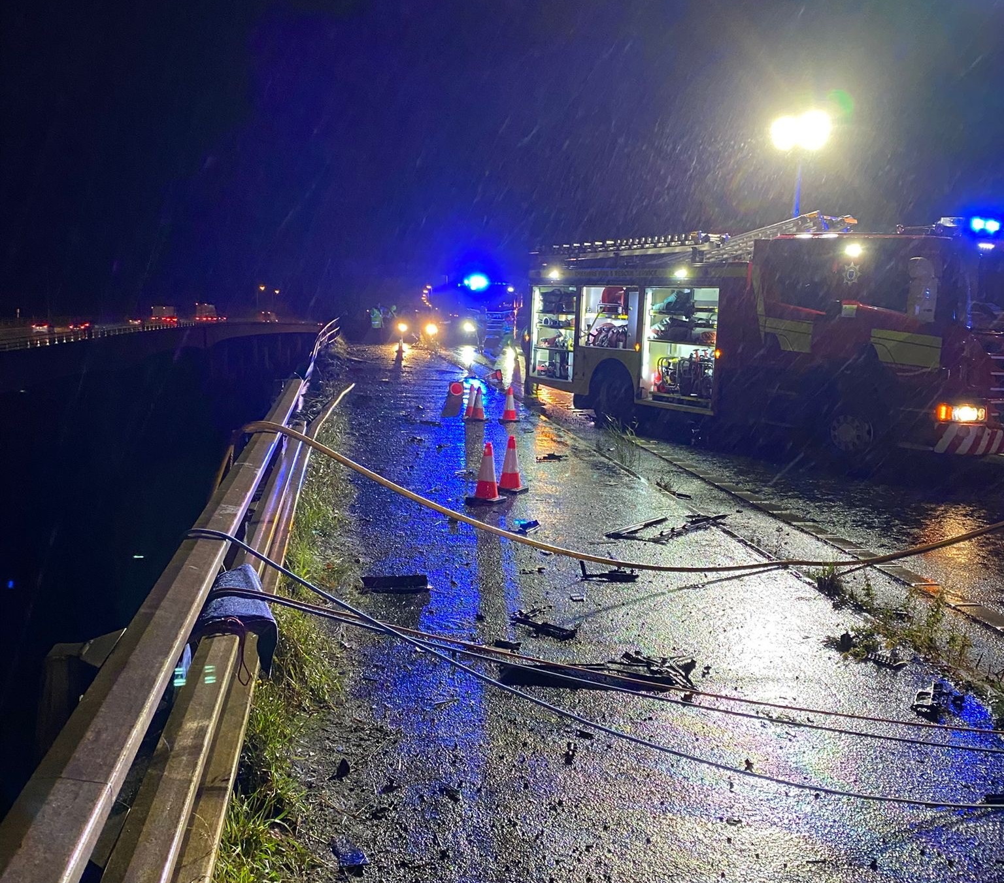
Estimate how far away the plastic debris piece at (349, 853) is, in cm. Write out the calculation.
Edges: (331, 843), (364, 869)
Actual span ≈ 15.6 cm
Span in pixels = √((364 - 331)² + (869 - 843)²) = 42 px
Focal length ≈ 900 px
Distance from the camera = focal length · actual span / span in pixels = 900 · 15.6 / 42 = 334.3 cm
